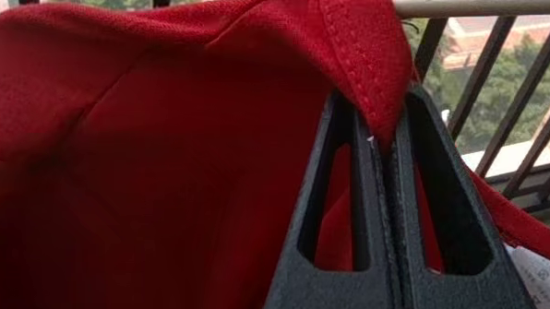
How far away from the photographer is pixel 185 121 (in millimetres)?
165

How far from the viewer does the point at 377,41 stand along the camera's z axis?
0.390 ft

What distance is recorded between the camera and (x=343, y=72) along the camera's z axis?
0.386 feet

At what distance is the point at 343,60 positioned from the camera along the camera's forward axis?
11.8 centimetres
